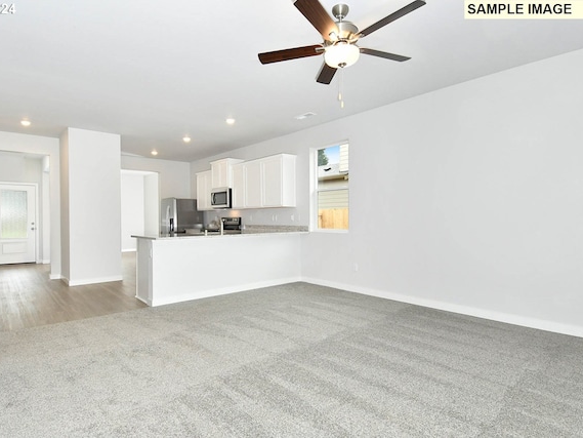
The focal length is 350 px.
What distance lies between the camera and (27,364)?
277 centimetres

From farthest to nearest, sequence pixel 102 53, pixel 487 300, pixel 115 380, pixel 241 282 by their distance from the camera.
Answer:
pixel 241 282, pixel 487 300, pixel 102 53, pixel 115 380

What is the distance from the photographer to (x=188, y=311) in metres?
4.26

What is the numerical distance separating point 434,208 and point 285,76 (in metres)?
2.35

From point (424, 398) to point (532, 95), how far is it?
3.14 m

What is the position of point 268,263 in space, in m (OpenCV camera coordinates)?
(-0.36, 0.72, 5.76)

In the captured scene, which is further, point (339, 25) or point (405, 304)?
point (405, 304)

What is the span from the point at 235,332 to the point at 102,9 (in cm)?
288

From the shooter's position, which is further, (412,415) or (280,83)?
(280,83)

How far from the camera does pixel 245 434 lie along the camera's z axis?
1.85 meters

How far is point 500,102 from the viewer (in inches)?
147

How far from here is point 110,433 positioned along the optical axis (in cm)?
186

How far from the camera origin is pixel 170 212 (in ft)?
27.8

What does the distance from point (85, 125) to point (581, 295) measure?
6872 millimetres

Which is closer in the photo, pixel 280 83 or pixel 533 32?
pixel 533 32

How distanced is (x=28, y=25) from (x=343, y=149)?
4.02m

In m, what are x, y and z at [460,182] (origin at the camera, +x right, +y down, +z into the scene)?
(1.96, -0.43, 4.06)

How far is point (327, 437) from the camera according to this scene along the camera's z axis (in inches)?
71.0

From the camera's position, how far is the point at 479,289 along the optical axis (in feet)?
12.8

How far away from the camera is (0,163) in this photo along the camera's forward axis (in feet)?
28.2

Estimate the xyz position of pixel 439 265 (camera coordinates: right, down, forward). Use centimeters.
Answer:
(179, 56, 426)

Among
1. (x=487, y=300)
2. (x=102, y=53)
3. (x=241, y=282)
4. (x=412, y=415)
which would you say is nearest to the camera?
(x=412, y=415)

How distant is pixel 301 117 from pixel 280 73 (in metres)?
1.65
